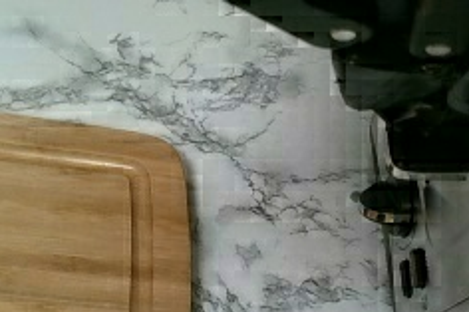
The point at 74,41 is 0 centimeters above the countertop.
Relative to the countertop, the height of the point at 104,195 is 2 centimeters.
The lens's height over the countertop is 29 centimeters.
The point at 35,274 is 2 centimeters above the countertop.
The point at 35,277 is 2 centimeters above the countertop.
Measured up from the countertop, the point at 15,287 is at 2 centimeters.
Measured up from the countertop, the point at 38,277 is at 2 centimeters.
